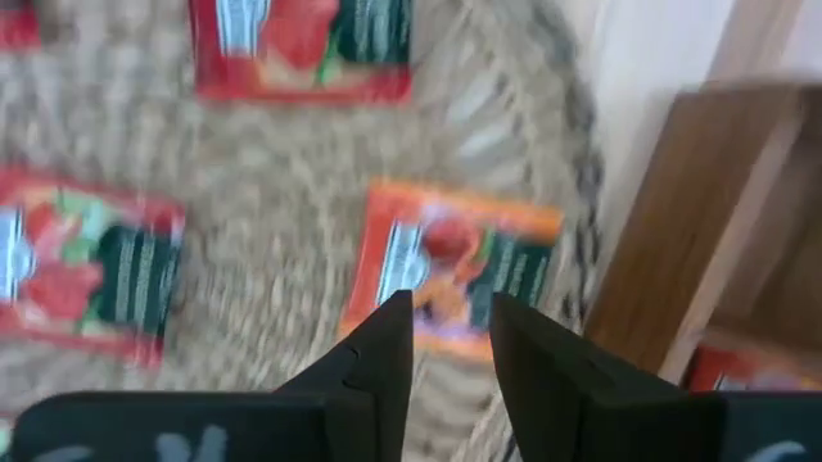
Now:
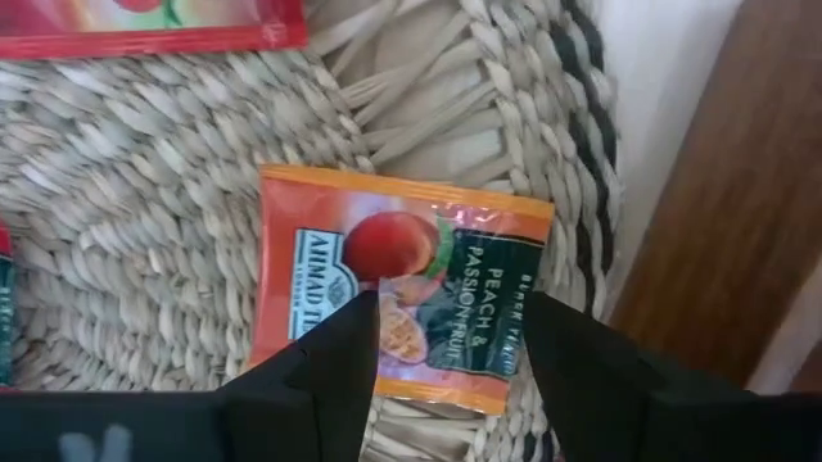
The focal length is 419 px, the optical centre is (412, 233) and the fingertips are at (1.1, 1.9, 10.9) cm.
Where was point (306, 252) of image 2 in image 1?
[394, 242]
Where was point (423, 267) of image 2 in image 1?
[473, 255]
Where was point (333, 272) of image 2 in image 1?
[411, 257]
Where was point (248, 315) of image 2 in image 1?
[342, 287]
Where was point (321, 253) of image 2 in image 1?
[405, 243]
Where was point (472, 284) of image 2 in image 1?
[506, 268]
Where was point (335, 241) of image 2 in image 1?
[416, 236]
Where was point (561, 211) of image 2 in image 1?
[566, 220]
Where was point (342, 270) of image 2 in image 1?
[418, 255]
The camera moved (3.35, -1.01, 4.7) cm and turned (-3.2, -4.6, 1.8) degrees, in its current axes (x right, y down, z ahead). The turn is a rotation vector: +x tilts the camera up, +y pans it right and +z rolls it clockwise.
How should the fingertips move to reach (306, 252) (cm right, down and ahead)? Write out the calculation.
Match in image 1: (394, 242)
Lens distortion: small
Corrected for the turn = (394, 242) rotated by (3.2, 4.6, -1.8) degrees = (428, 219)
Disparity in x = 428 - 306 = 122 px
Pixels from centre = 428 - 412 = 16 px
Depth = (focal length · move right - pixels from centre · move ahead) / disparity = (419 · 3.35 - 16 · 4.7) / 122 = (1403.65 - 75.2) / 122 = 1328.45 / 122 = 10.9 cm
Right of the camera = (x - centre x) · depth / focal length = (306 - 412) · 10.9 / 419 = -2.8 cm
Down from the camera = (y - centre y) · depth / focal length = (252 - 233) · 10.9 / 419 = 0.5 cm
Offset = (right, down, depth) - fingertips = (-2.8, 0.5, 10.9) - (1.1, 1.9, 10.9) = (-3.9, -1.4, 0.0) cm
Is that point where the fingertips would close? maybe
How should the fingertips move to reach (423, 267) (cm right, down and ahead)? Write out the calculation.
Match in image 1: (473, 255)
Lens distortion: small
Corrected for the turn = (473, 255) rotated by (3.2, 4.6, -1.8) degrees = (508, 229)
Disparity in x = 508 - 423 = 85 px
Pixels from centre = 508 - 412 = 96 px
Depth = (focal length · move right - pixels from centre · move ahead) / disparity = (419 · 3.35 - 96 · 4.7) / 85 = (1403.65 - 451.2) / 85 = 952.45 / 85 = 11.2 cm
Right of the camera = (x - centre x) · depth / focal length = (423 - 412) · 11.2 / 419 = 0.3 cm
Down from the camera = (y - centre y) · depth / focal length = (267 - 233) · 11.2 / 419 = 0.9 cm
Offset = (right, down, depth) - fingertips = (0.3, 0.9, 11.2) - (1.1, 1.9, 10.9) = (-0.8, -1.0, 0.3) cm
Is that point where the fingertips would close? maybe
